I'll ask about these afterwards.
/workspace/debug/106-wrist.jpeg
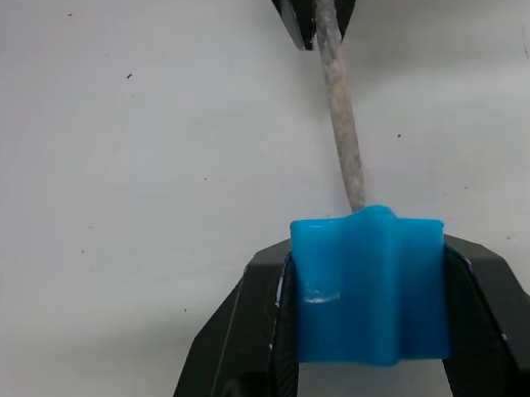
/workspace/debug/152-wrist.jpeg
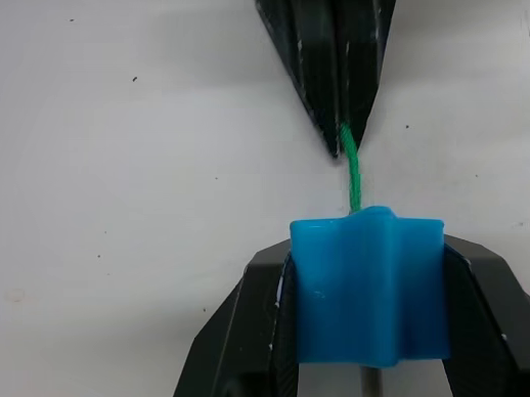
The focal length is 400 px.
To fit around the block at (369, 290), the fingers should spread 2.9 centimeters.
